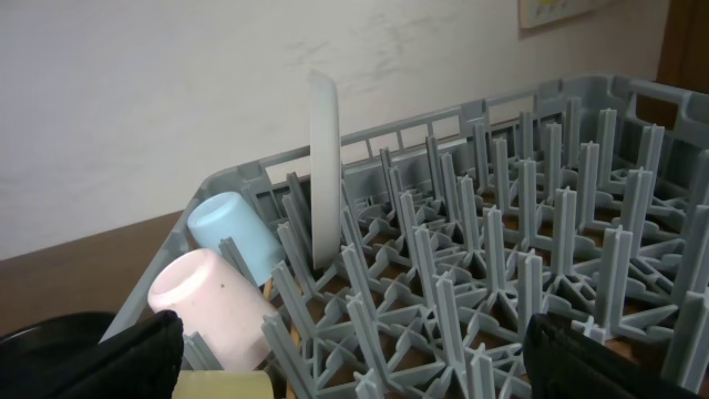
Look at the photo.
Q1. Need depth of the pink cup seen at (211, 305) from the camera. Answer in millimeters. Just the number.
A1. 255

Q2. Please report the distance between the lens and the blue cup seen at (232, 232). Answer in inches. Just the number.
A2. 13.5

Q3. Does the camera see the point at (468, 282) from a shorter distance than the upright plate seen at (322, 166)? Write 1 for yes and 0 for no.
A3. 0

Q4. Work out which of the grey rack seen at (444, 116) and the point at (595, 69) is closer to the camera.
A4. grey rack seen at (444, 116)

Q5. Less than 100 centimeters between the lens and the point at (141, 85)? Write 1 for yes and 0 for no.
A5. 1

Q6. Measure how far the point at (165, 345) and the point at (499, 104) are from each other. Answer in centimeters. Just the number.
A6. 44.2

